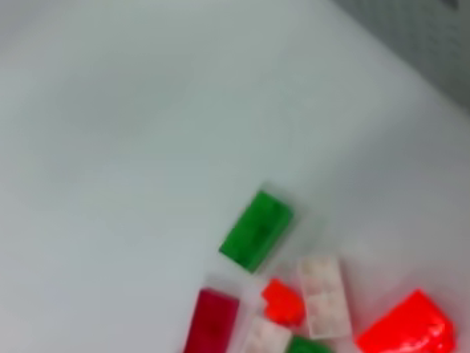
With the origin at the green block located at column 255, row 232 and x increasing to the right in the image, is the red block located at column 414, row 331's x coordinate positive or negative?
Positive.
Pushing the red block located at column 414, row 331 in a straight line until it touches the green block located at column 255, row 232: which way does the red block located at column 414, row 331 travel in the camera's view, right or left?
Left.
